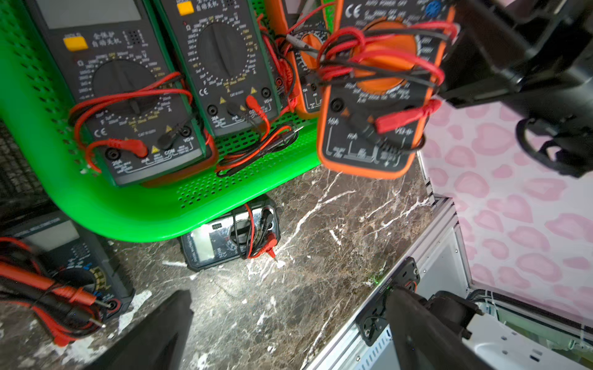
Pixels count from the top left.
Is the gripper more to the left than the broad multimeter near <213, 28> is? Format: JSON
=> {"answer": false}
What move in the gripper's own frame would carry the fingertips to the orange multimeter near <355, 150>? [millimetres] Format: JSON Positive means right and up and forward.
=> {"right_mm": 50, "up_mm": 38, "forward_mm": 91}
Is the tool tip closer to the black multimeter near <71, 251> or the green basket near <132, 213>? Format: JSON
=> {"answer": "green basket"}
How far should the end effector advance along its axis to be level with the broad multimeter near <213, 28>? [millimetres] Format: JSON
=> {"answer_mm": 164}
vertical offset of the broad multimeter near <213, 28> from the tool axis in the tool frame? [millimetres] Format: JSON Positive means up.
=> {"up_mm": 121}
